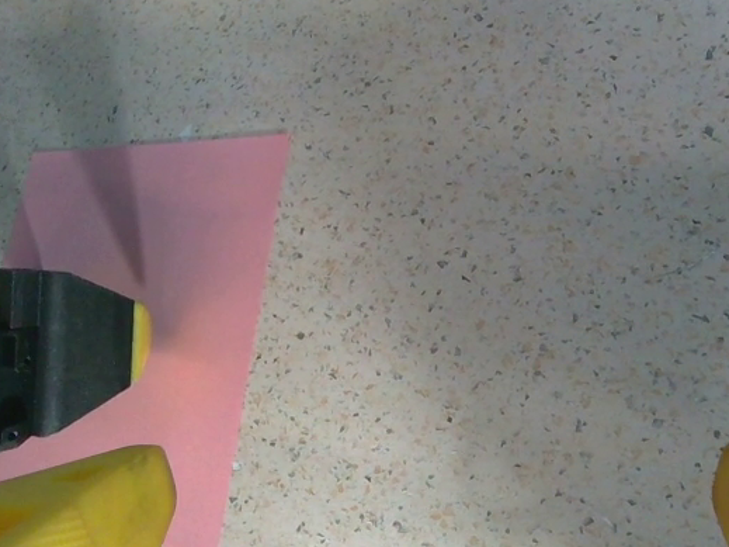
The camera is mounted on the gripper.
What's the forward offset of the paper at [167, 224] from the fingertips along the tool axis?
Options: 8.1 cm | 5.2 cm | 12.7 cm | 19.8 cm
19.8 cm
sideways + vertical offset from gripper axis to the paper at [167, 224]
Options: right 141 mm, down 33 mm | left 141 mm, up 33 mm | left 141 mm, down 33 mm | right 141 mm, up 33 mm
left 141 mm, down 33 mm
